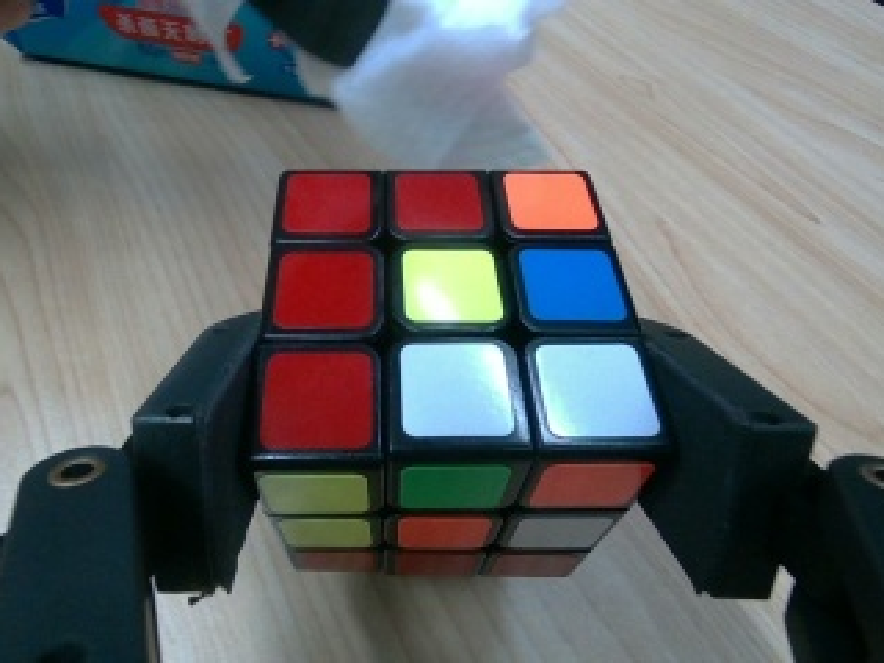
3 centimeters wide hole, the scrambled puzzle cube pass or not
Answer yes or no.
no
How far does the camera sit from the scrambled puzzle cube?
approx. 6.9 centimeters
